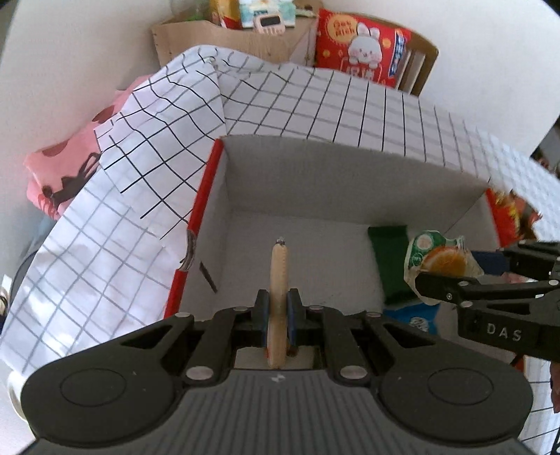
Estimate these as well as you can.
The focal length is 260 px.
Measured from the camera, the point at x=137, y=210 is 0.29 metres away.
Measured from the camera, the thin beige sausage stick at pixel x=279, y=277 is 0.13 metres away.
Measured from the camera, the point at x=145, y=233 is 0.29 metres away.
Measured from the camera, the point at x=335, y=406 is 0.05 metres away.
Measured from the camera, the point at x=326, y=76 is 0.46 metres away.
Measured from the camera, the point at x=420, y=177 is 0.22 metres away.
